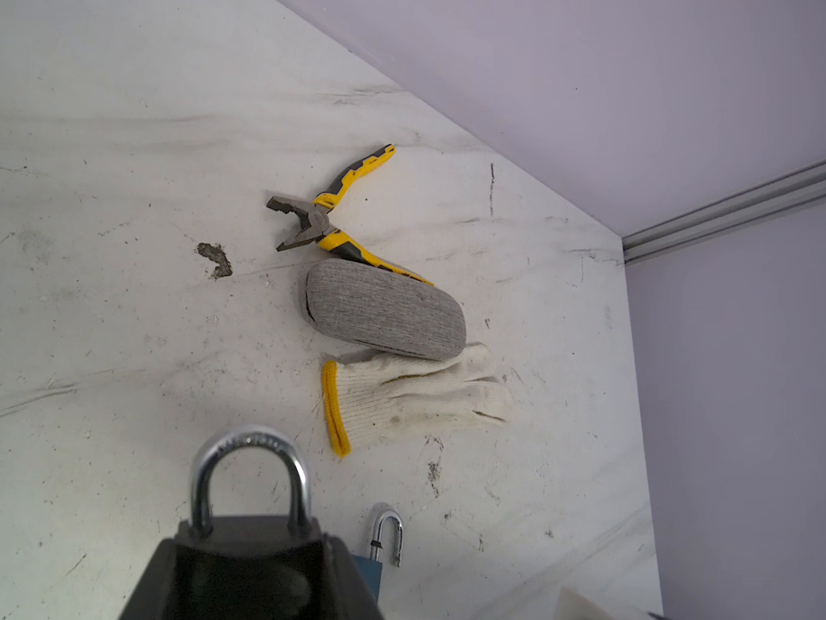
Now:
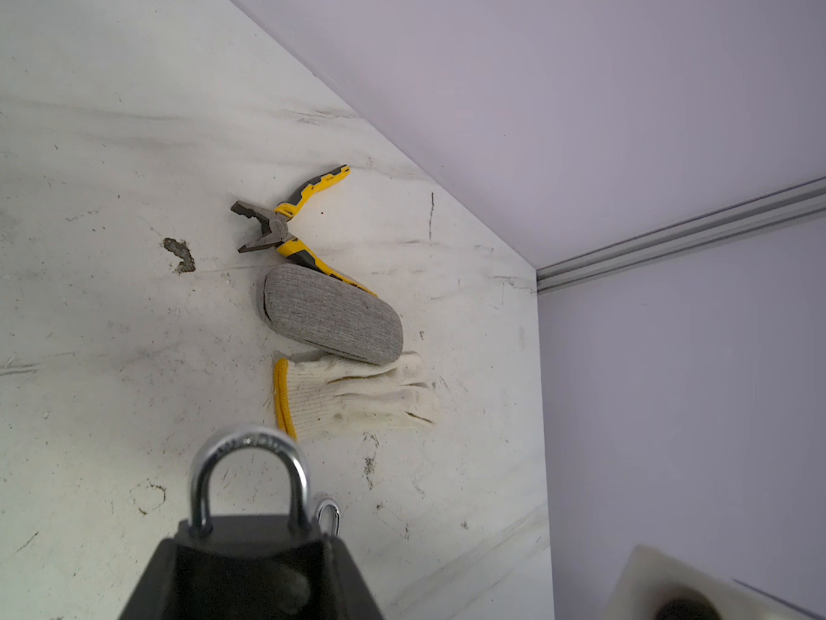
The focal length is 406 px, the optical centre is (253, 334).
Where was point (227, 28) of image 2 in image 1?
[253, 15]
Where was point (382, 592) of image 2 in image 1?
[455, 610]
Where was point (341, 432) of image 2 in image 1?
[399, 436]
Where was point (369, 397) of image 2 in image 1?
[430, 397]
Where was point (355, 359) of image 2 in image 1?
[411, 356]
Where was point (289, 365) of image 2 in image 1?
[338, 368]
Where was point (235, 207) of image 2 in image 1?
[271, 203]
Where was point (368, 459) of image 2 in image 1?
[432, 464]
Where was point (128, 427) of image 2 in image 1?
[170, 442]
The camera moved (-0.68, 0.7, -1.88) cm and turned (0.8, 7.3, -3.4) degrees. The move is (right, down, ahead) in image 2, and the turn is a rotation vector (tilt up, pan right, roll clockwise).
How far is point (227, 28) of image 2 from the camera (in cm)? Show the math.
Match in image 1: (253, 15)
Lens distortion: small, but non-square pixels can throw off triangulation
Estimated depth ≈ 40.1 cm
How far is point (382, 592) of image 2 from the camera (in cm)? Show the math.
Match in image 1: (455, 610)
Lens distortion: small, but non-square pixels can throw off triangulation
Estimated depth ≈ 36.5 cm
